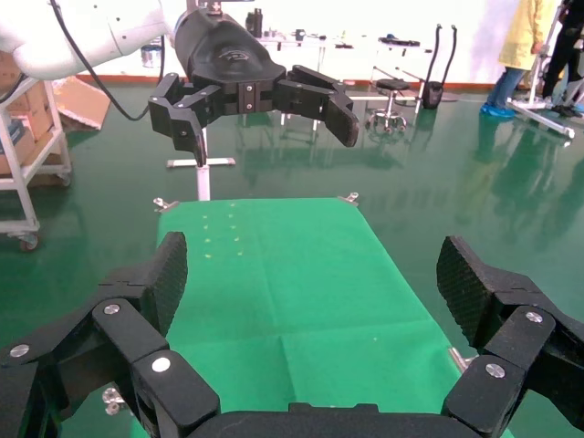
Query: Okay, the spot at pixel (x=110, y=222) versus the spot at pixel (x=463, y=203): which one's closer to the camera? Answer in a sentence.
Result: The spot at pixel (x=110, y=222) is closer to the camera.
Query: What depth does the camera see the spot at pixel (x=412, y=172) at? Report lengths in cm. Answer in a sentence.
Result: It's 301 centimetres away.
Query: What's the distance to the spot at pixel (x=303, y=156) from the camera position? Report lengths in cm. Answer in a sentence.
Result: It's roughly 321 centimetres from the lens.
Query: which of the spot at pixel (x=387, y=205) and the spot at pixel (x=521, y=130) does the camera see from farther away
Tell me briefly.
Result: the spot at pixel (x=521, y=130)
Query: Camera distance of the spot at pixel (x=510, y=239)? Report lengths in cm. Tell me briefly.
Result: 232 centimetres, roughly.
